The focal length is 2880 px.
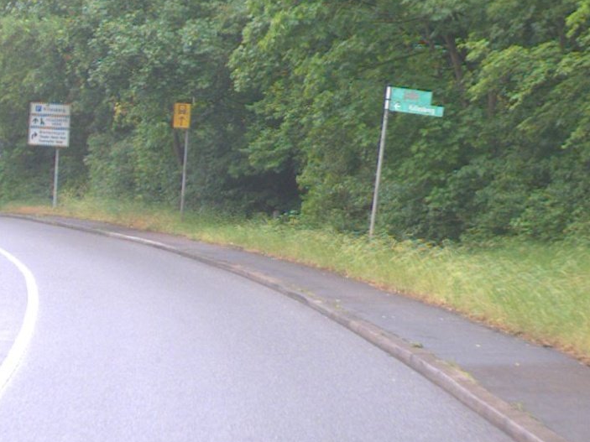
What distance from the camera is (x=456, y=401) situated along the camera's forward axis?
19702mm

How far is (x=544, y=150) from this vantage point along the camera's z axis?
46.7 metres

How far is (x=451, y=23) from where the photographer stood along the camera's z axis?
51.2 meters

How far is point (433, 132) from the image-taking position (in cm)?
4871

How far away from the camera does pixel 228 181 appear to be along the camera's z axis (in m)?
74.5

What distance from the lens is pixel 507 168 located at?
154 ft

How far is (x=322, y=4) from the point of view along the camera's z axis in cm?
5259

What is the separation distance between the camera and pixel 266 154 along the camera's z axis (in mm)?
72846

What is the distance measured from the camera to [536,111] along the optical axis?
48.4 metres
